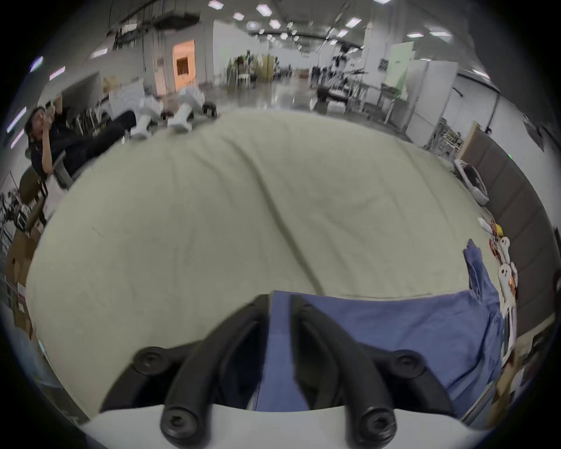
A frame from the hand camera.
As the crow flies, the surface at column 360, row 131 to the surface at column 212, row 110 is 635 millimeters.
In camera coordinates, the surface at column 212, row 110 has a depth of 548 millimeters.
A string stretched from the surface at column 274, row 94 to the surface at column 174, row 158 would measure 4196 millimeters.
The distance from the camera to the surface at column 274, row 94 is 3253 millimeters.
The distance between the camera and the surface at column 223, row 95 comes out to 3286 millimeters.
